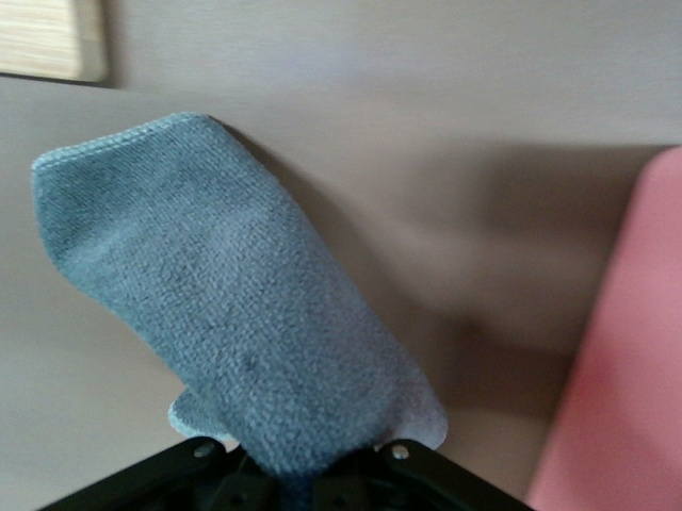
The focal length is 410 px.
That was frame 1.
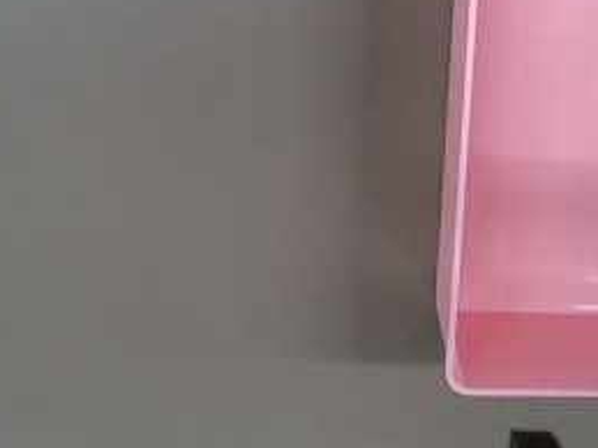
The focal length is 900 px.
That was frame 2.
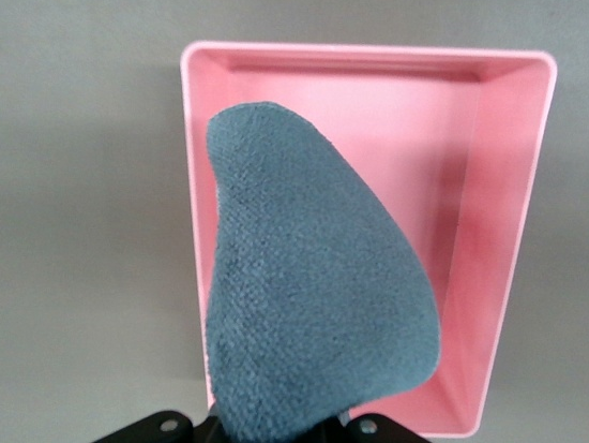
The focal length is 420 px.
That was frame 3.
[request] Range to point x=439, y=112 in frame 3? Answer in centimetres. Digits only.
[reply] 36.2
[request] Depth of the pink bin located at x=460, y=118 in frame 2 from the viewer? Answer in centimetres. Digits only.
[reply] 50.4
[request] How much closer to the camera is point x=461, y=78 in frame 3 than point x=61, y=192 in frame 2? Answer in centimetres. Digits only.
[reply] 24.2
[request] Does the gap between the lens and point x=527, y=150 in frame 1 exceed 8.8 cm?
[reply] Yep
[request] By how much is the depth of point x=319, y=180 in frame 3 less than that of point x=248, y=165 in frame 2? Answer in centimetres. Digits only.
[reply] 45.1
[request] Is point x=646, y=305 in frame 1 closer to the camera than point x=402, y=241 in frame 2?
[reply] Yep
